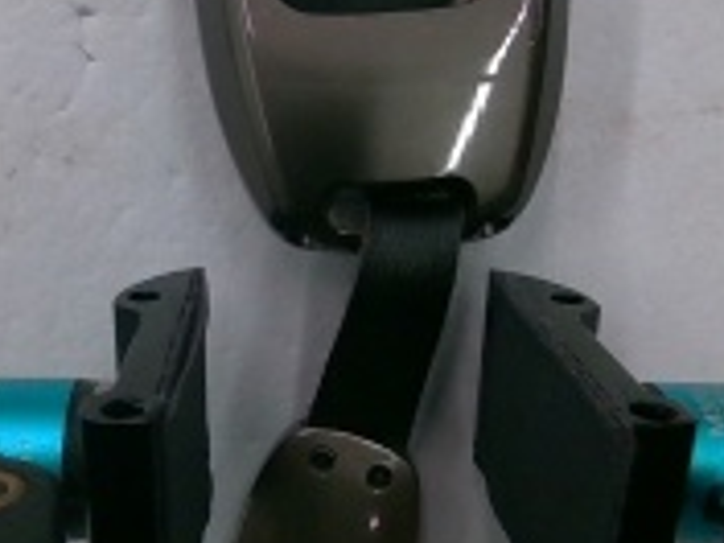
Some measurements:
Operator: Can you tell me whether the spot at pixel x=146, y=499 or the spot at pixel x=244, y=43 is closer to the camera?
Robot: spot at pixel x=146, y=499
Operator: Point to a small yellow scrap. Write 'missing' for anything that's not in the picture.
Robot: missing
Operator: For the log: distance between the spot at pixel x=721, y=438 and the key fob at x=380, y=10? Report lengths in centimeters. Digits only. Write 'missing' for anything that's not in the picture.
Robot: 5.5
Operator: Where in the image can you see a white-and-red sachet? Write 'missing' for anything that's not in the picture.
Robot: missing
